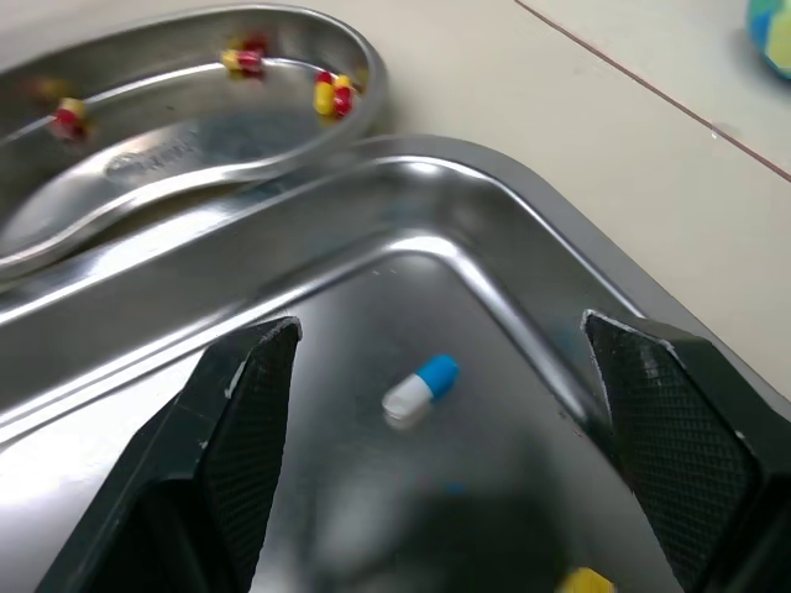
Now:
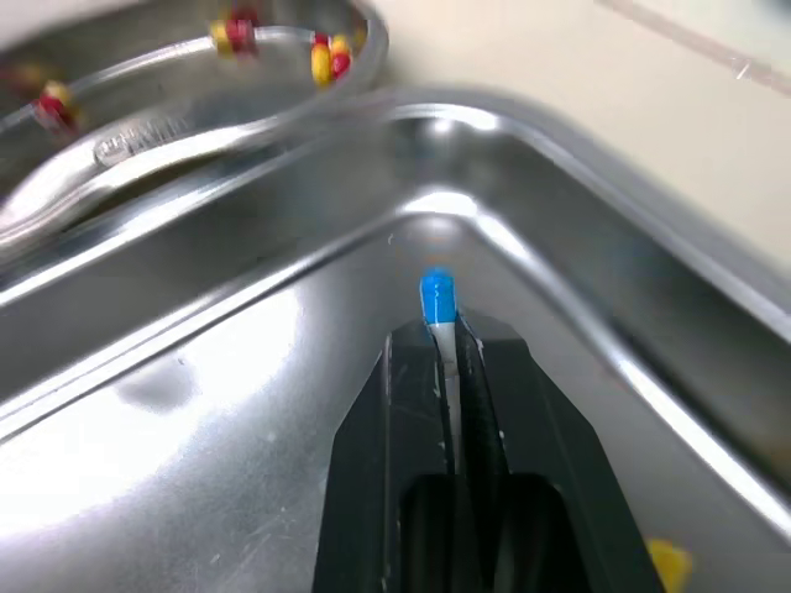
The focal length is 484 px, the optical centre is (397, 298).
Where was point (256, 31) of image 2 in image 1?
[265, 60]
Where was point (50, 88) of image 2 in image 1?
[65, 104]
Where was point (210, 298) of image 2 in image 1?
[208, 320]
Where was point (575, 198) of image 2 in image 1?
[545, 251]
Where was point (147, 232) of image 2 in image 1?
[152, 259]
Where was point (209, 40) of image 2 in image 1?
[220, 65]
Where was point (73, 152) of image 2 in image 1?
[86, 168]
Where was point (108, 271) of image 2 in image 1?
[113, 292]
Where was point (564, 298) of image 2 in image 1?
[530, 341]
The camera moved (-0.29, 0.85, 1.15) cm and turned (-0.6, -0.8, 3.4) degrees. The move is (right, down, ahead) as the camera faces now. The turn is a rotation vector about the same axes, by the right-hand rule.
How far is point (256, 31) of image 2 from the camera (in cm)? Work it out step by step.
In image 1: (265, 60)
Lens distortion: small
Without the rotation = (265, 60) rotated by (0.6, 0.8, -3.4) degrees = (258, 63)
Disparity in y = 63 - 31 = 32 px
Pixels from centre = 63 - 298 = -235 px
Depth = (focal length · move down - pixels from centre · move ahead) / disparity = (484 · 0.85 - (-235) · 1.15) / 32 = (411.4 - (-270.25)) / 32 = 681.65 / 32 = 21.3 cm
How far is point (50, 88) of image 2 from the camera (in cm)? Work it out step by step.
In image 1: (65, 104)
Lens distortion: small
Without the rotation = (65, 104) rotated by (0.6, 0.8, -3.4) degrees = (63, 120)
Disparity in y = 120 - 88 = 32 px
Pixels from centre = 120 - 298 = -178 px
Depth = (focal length · move down - pixels from centre · move ahead) / disparity = (484 · 0.85 - (-178) · 1.15) / 32 = (411.4 - (-204.7)) / 32 = 616.1 / 32 = 19.3 cm
